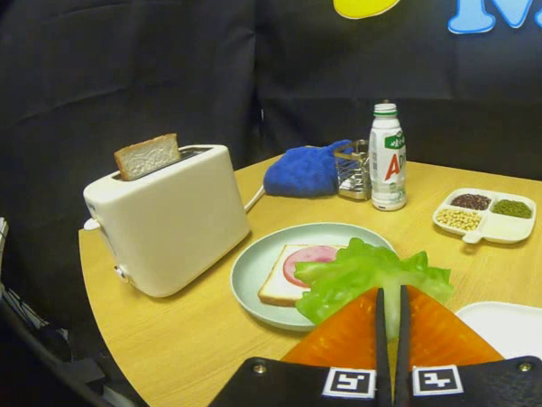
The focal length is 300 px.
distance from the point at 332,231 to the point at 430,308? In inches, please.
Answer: About 12.9 inches, straight-line.
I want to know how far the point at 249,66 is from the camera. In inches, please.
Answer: The camera is 43.4 inches from the point at 249,66.
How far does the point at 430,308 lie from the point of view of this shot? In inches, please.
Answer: It's about 4.3 inches away.
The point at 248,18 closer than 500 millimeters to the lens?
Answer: nope
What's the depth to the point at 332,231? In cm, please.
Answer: 43.7 centimeters.
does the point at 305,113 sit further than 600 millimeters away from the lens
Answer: yep
